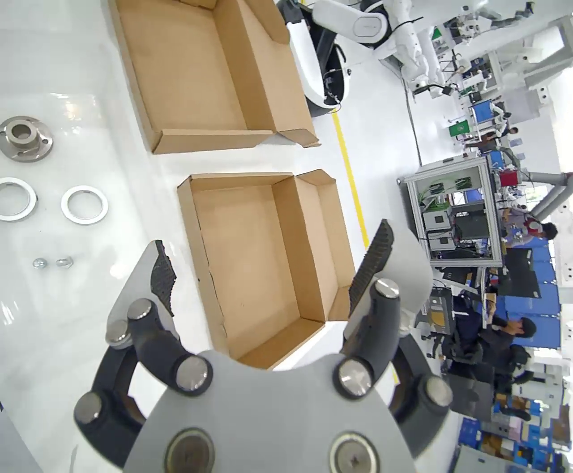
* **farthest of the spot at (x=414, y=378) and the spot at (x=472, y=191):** The spot at (x=472, y=191).
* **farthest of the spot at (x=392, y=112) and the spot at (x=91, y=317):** The spot at (x=392, y=112).
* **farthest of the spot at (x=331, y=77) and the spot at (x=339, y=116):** The spot at (x=339, y=116).
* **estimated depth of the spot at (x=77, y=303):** 0.26 m.
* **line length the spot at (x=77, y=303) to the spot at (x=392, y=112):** 3.63 m.
